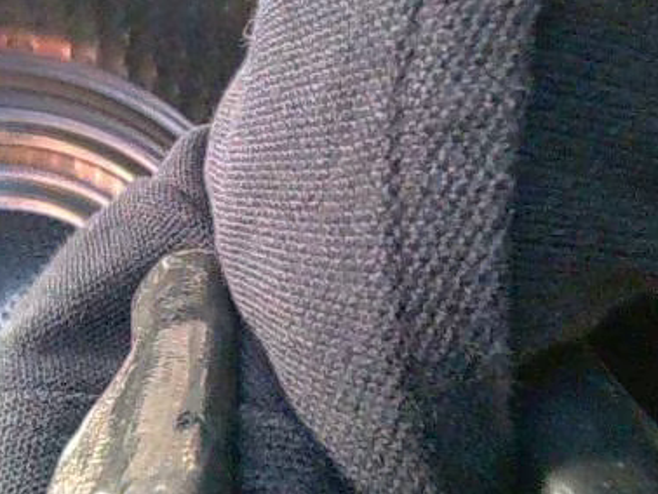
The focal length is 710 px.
The distance between the lens and point (237, 324) is 7.6 cm.
Compared with point (260, 272), point (161, 54) is farther from the lens by 48.7 cm.
The image puts point (350, 487) at a depth of 6.3 cm.
